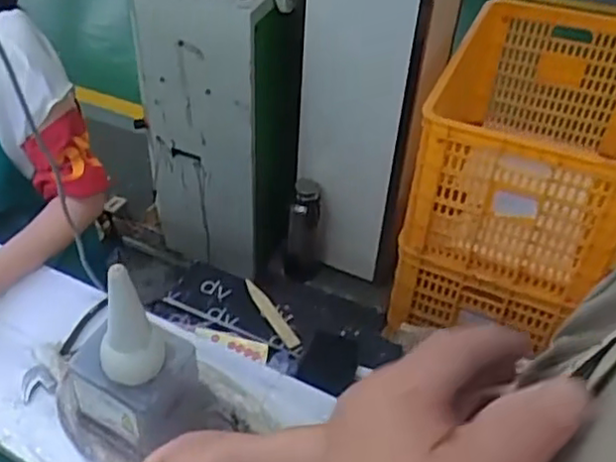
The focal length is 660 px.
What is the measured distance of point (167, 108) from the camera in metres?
1.68

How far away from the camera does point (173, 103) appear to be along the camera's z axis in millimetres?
1664

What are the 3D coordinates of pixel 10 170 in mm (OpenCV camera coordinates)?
(-502, -102, 1057)

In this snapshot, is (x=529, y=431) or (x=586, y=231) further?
(x=586, y=231)

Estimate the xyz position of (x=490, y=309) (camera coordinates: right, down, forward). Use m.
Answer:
(0.425, 0.185, 1.695)

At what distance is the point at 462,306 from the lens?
1712mm

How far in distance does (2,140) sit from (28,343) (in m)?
0.34

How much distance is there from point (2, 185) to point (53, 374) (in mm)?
418

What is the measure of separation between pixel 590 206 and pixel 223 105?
2.653ft

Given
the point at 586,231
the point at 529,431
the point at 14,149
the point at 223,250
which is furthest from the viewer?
the point at 223,250

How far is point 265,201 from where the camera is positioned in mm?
1911

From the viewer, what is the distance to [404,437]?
257 mm

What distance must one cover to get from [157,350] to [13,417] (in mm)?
249

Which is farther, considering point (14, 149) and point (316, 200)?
point (316, 200)

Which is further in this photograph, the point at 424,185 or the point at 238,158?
the point at 238,158

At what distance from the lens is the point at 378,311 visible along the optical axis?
6.666ft

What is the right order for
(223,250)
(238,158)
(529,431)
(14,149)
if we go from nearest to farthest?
(529,431)
(14,149)
(238,158)
(223,250)

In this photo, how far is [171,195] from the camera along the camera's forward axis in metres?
1.90

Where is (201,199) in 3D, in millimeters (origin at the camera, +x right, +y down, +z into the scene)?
(-306, -89, 1884)

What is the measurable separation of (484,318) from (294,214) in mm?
533

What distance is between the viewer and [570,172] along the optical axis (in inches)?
53.22

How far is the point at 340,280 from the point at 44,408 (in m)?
1.27

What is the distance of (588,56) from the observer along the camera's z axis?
1.78m
